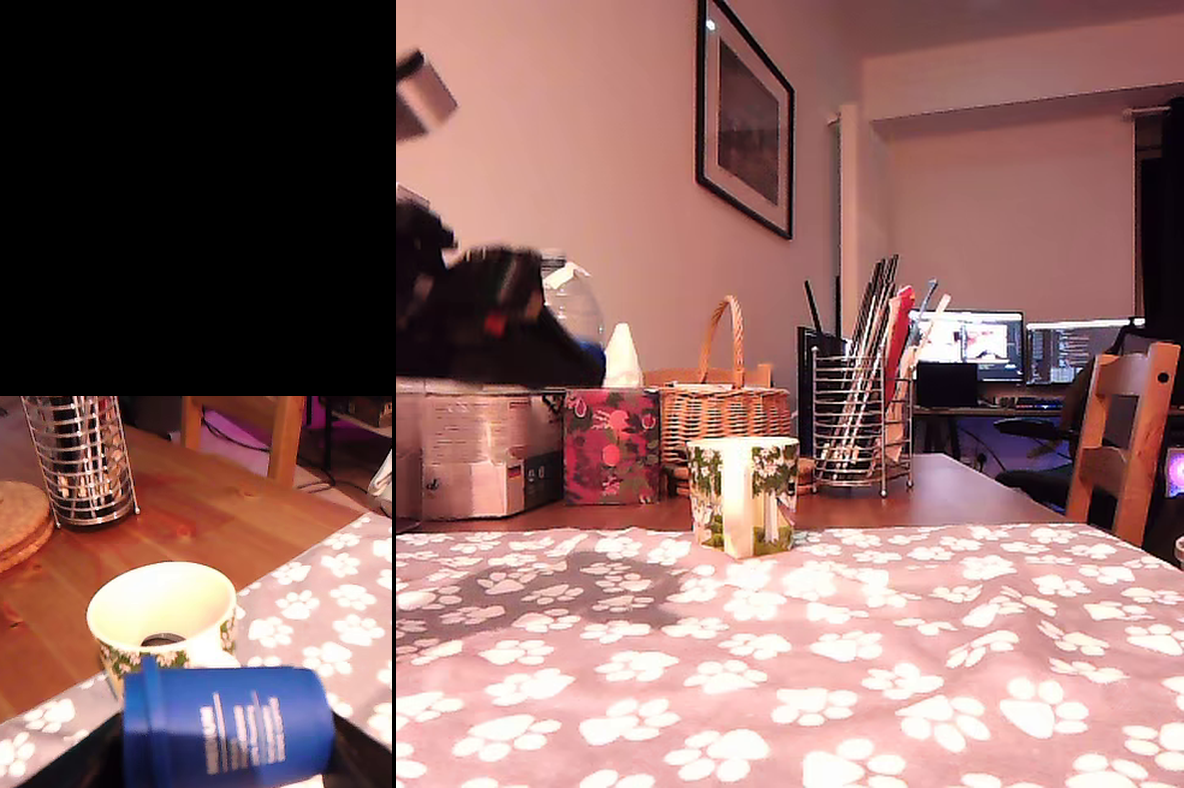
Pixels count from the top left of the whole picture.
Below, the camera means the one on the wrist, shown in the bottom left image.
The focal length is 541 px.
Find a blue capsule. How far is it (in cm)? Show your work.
Location: (227, 740)
Edges: (124, 744), (333, 744)
Span in the image = 333 - 124 = 209 px
Physical span ≈ 4.2 cm
Distance = focal length * physical span / span in the image = 541 * 4.2 / 209 = 10.9 cm
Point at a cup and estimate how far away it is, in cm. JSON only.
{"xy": [159, 613], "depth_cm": 34.5}
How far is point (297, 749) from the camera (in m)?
0.11
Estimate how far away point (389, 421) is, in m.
2.19
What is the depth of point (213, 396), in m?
0.94
